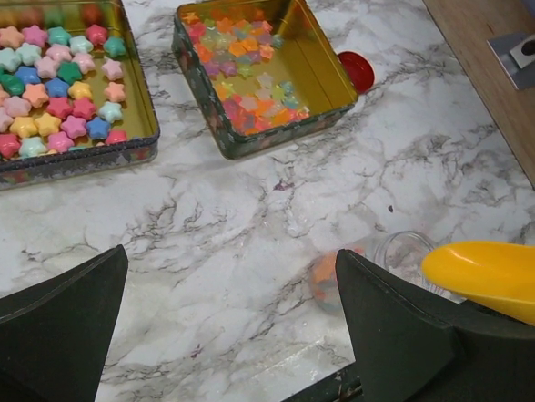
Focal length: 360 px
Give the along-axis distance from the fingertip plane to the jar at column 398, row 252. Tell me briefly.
16.0 cm along the approach axis.
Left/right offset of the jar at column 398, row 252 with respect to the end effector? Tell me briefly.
Roughly 19.4 cm right.
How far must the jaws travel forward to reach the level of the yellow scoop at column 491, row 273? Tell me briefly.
Around 4.1 cm to go.
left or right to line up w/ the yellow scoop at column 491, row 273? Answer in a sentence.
Pretty sure it's right.
